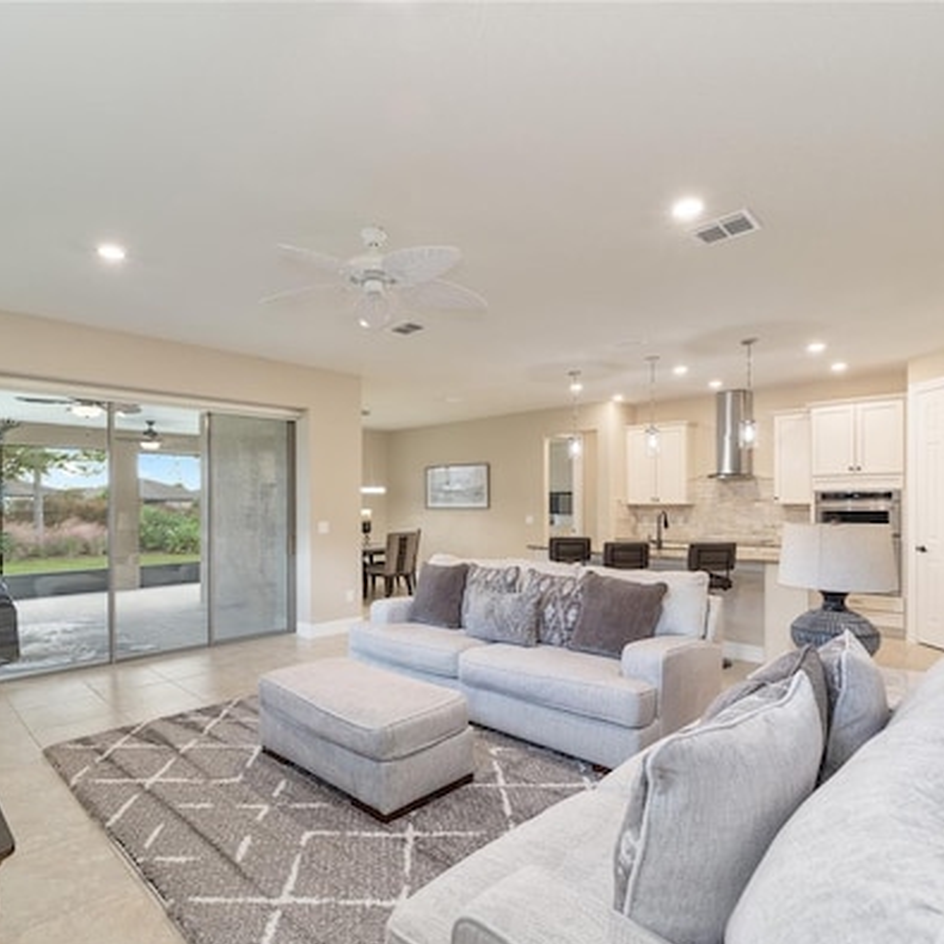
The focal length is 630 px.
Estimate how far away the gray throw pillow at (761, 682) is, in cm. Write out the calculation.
Endpoints: (703, 717), (829, 724)
Physical span ≈ 31.8 cm
Span in the image = √((829 − 703)² + (724 − 717)²) = 126 px
Distance = focal length × physical span / span in the image = 630 × 31.8 / 126 = 159.0 cm
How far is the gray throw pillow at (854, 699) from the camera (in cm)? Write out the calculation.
Endpoints: (839, 636), (841, 767)
Physical span ≈ 30.9 cm
Span in the image = √((841 − 839)² + (767 − 636)²) = 131 px
Distance = focal length × physical span / span in the image = 630 × 30.9 / 131 = 148.6 cm
